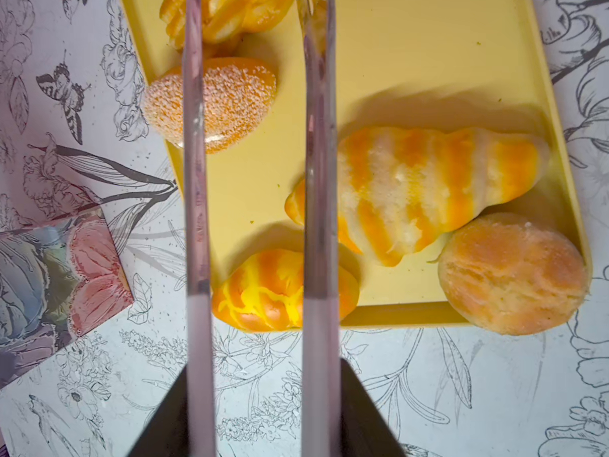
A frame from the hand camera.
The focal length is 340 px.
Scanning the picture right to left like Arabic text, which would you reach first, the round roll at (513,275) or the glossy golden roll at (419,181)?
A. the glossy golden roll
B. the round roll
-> B
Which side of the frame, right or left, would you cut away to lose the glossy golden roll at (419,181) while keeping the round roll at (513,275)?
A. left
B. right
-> A
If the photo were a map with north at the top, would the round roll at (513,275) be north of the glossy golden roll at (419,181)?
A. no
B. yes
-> A
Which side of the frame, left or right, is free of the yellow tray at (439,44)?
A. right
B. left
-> B
